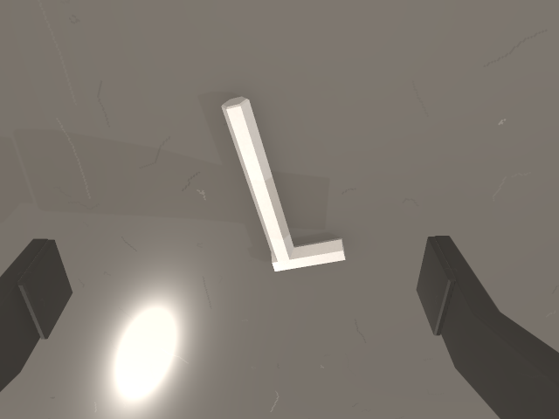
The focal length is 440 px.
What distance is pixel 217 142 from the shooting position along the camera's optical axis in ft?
0.473

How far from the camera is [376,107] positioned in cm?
13.6

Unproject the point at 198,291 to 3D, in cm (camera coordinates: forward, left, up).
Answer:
(18.2, 3.3, -3.4)

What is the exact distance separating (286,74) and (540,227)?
0.105 metres

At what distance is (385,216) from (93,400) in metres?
0.178

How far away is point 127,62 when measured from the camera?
131 mm

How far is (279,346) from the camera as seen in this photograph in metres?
0.198

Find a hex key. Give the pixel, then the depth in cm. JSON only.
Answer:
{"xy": [269, 195], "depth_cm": 14.6}

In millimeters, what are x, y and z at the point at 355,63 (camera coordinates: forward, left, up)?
(128, -22, 42)

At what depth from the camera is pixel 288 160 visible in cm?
14.7

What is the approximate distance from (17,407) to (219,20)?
227mm

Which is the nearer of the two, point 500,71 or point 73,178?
point 500,71

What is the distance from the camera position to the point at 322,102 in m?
0.135

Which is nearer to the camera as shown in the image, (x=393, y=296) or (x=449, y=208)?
(x=449, y=208)

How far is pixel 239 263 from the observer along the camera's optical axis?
0.566 feet

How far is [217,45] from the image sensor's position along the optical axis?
0.127m

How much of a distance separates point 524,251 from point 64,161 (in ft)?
0.548

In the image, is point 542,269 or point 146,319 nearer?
point 542,269
